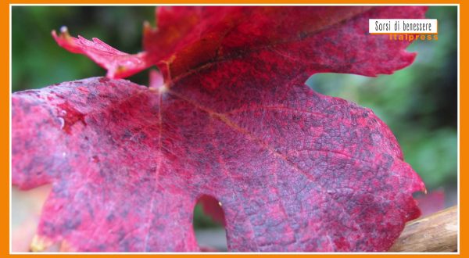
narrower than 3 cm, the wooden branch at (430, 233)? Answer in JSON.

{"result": true}

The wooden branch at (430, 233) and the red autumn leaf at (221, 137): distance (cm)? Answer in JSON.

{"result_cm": 6.8}

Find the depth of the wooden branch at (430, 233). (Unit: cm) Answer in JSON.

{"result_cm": 20.5}

